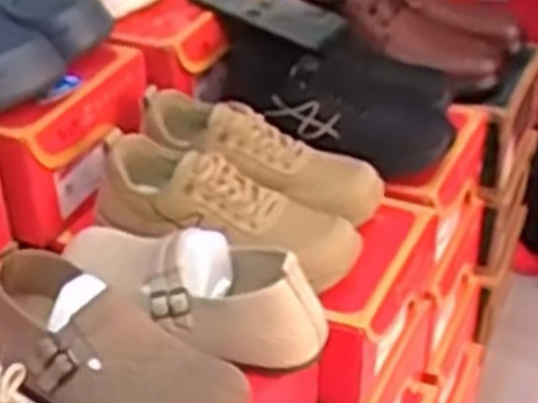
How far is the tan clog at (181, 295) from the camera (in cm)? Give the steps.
Edge pixels: (62, 253), (327, 328)
Actual size ~ 21.6 cm
Size in the image = sqrt((327 - 62)**2 + (328 - 253)**2) = 275 px
Focal length ~ 970 px
Distance from the camera = focal length * actual size / size in the image = 970 * 21.6 / 275 = 76.2 cm
